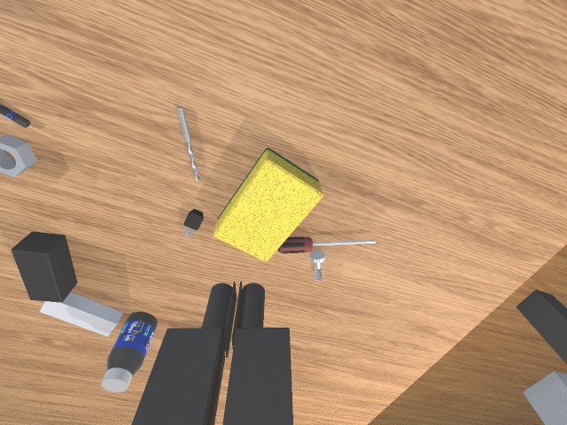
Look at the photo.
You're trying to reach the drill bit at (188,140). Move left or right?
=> Left
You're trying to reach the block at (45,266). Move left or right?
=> Left
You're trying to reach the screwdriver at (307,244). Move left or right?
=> Right
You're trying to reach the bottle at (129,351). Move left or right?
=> Left
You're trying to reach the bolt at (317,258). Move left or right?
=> Right
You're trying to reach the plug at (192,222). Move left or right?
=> Left
